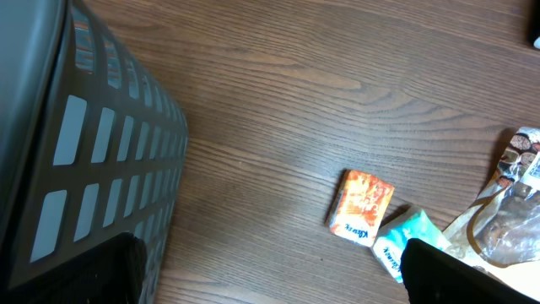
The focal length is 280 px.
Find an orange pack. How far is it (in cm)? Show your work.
Location: (364, 193)
Edges: (347, 238), (371, 175)
Apparent span = √((371 − 347)² + (238 − 175)²) = 67 px
Actual span ≈ 7.6 cm
Distance = focal length × actual span / apparent span = 280 × 7.6 / 67 = 31.8 cm
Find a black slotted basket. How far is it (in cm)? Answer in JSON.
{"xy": [90, 173], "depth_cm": 12.3}
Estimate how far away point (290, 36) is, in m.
0.340
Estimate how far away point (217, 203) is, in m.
0.337
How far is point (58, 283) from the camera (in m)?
0.062
